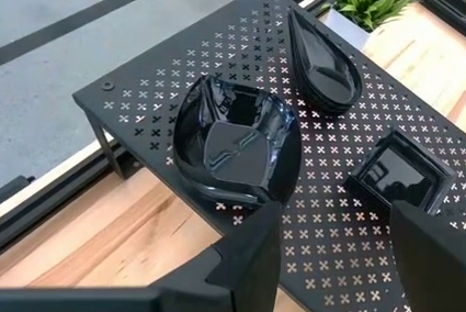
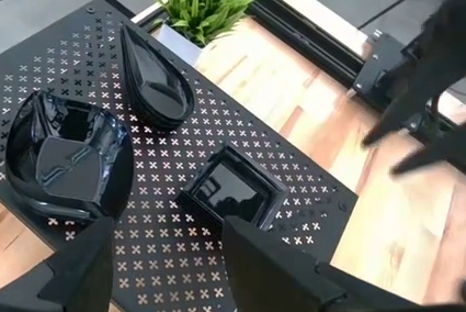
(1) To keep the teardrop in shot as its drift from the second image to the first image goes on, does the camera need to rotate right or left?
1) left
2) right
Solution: 2)
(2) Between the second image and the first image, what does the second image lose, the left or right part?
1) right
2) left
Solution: 2)
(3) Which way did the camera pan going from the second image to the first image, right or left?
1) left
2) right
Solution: 1)
